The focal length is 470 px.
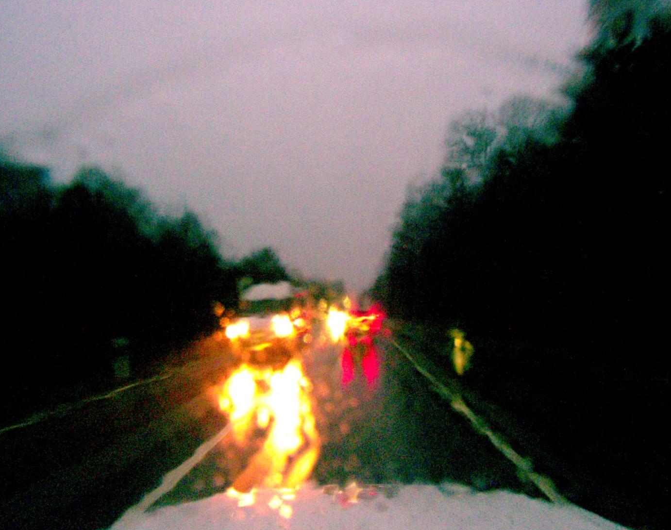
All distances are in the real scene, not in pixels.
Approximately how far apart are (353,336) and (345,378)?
1.91 metres

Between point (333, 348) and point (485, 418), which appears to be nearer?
point (485, 418)

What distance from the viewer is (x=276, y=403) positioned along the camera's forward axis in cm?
1816

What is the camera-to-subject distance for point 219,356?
17.4m

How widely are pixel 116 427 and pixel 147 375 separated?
158 cm

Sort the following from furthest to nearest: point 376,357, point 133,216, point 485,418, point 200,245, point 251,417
point 200,245
point 133,216
point 376,357
point 251,417
point 485,418

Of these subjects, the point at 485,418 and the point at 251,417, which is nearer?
the point at 485,418

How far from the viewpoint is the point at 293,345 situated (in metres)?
17.3

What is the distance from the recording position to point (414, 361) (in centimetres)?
1315

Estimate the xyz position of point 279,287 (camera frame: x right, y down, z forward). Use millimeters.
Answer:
(-2244, 924, 18956)

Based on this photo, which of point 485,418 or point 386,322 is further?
point 386,322

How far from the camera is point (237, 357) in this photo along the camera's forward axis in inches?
663

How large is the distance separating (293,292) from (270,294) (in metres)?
0.89

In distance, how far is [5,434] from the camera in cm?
651

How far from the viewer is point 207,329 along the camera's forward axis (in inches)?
1284

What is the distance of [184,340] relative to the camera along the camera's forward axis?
31.2 meters

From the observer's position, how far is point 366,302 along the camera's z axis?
70.0 ft

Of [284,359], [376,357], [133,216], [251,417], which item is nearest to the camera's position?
[251,417]

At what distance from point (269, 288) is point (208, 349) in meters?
3.69

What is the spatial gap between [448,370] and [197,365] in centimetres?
779

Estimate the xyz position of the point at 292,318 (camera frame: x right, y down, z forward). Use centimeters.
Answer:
(-161, 198, 1754)

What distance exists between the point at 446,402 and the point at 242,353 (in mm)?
10479

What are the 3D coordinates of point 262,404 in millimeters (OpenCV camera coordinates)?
(-1238, 2341, 7879)
